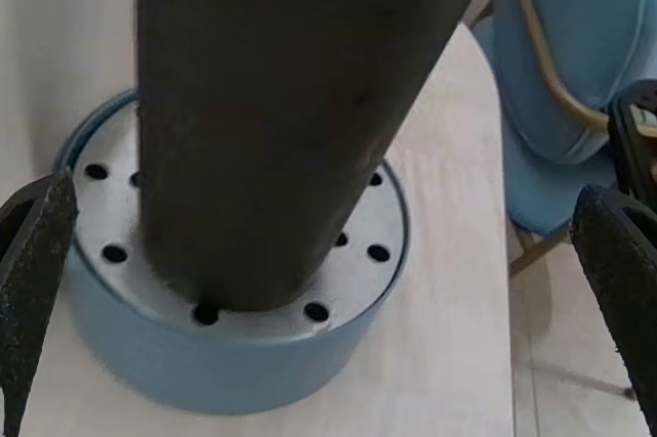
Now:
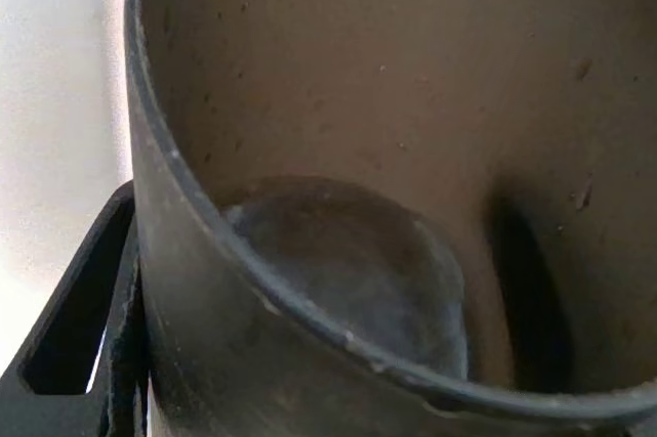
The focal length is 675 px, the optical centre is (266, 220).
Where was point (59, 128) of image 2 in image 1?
out of view
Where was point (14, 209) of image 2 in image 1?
out of view
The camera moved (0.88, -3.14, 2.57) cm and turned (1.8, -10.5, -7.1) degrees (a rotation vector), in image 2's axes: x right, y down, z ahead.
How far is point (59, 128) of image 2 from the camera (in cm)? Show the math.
Match in image 1: out of view, so can't triangulate
Depth by eye ≈ 13.0 cm
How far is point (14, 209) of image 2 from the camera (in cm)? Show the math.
Match in image 1: out of view, so can't triangulate
Depth by eye ≈ 13.9 cm
